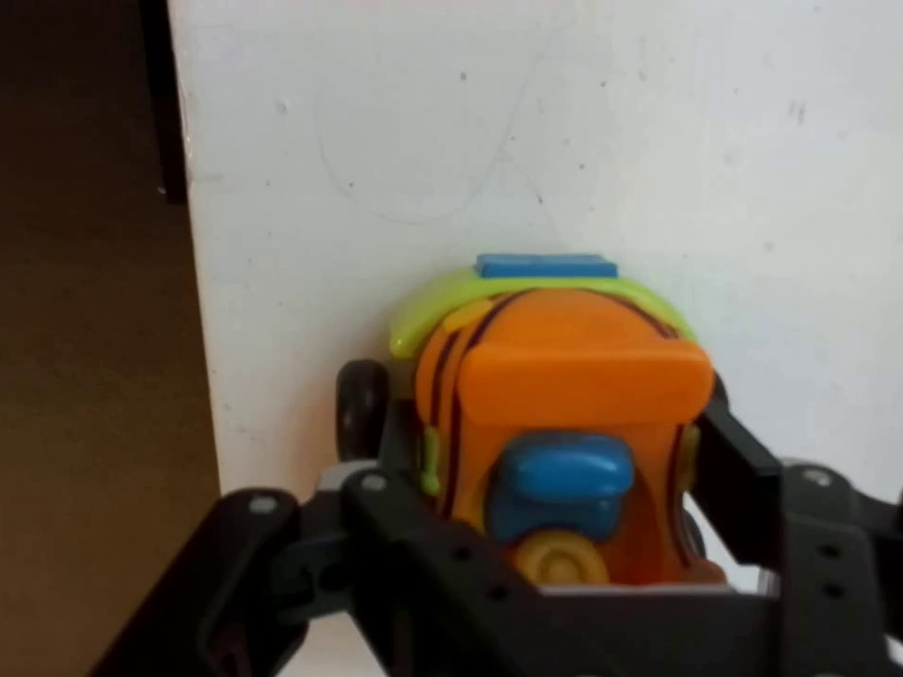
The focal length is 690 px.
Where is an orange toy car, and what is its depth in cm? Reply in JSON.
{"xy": [567, 382], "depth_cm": 13.0}
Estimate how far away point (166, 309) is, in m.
0.889
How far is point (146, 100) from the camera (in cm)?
80.2
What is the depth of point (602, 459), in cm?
13.1
